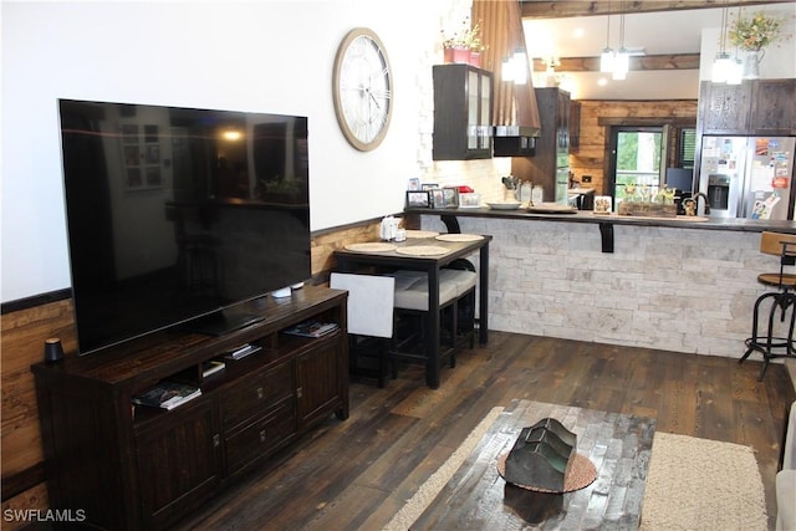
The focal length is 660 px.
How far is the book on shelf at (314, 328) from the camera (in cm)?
349.0
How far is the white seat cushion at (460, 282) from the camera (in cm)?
465.6
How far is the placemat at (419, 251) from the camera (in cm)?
427.0
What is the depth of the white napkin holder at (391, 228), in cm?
470.3
